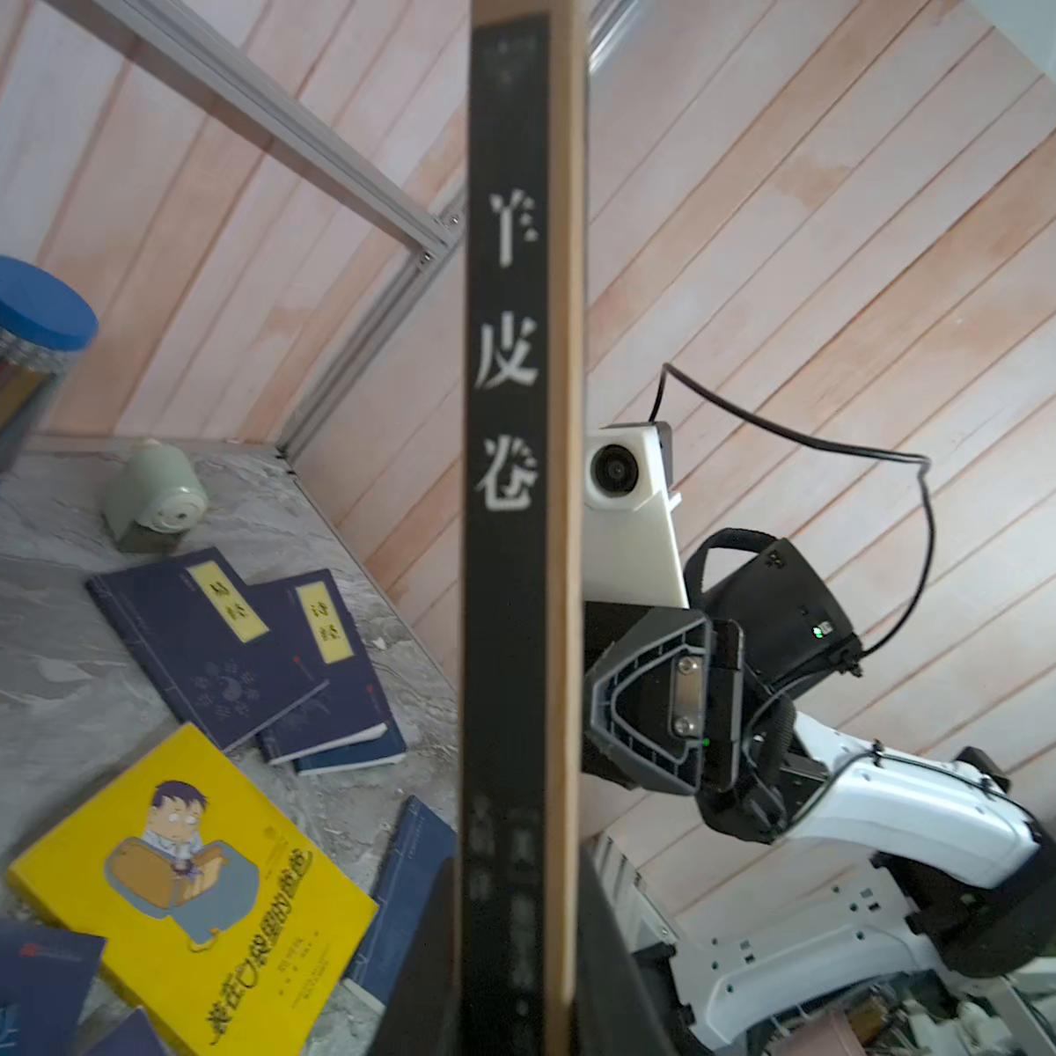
(1) In the camera image, is the dark book at (231, 669) up or down from the yellow book at (179, 867)?
Solution: up
(2) Is the dark book at (231, 669) narrow enough for the jaws at an opening of 150 millimeters? True or false?
Solution: True.
(3) Holding the camera still, in which sideways direction must the yellow book at (179, 867) be moved to be centred in the image?
Solution: right
